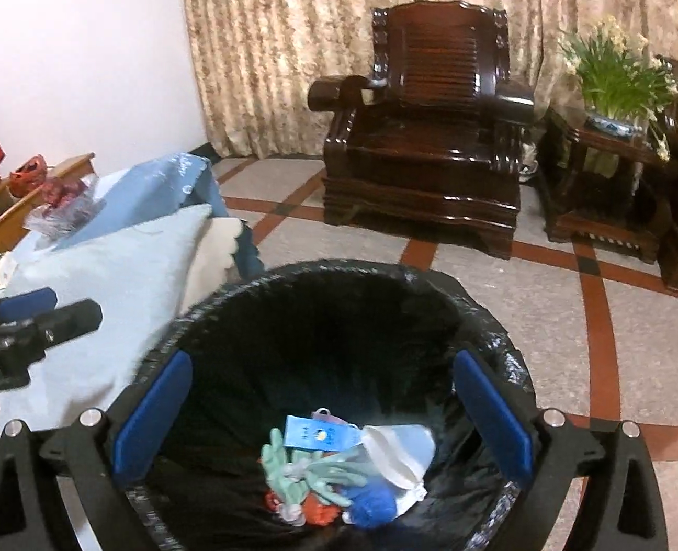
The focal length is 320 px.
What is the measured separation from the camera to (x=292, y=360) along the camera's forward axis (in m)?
0.392

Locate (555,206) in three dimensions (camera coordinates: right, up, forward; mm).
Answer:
(906, 275, 1092)

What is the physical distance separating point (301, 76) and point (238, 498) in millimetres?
2160

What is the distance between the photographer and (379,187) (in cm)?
117.4

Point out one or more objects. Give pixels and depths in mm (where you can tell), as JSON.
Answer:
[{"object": "tiled floor", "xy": [610, 338]}, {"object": "curtain", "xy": [322, 25], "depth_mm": 1514}]

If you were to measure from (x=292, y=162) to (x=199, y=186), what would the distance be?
3.880ft

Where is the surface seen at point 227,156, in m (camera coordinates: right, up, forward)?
(-0.909, 0.978, 2.394)

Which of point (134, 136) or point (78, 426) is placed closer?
point (78, 426)

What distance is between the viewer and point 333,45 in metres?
1.585

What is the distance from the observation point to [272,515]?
33.7cm

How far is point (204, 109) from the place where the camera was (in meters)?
2.178

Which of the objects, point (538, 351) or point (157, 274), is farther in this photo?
point (538, 351)

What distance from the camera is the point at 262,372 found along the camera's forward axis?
1.242 ft

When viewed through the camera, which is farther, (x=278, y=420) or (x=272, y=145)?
(x=272, y=145)

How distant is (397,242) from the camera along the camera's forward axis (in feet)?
4.076

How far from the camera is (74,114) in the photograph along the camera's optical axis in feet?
4.125

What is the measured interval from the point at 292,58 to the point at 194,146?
3.564 feet

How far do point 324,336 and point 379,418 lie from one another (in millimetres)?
156
